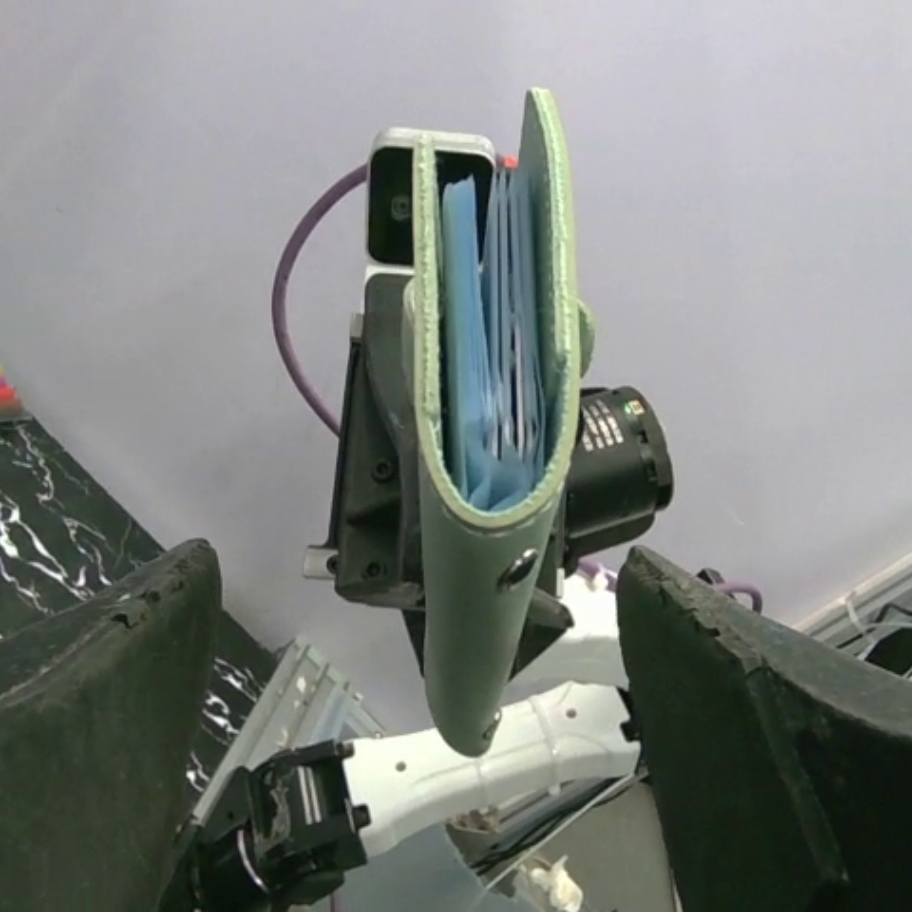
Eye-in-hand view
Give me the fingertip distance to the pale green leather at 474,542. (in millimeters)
56 millimeters
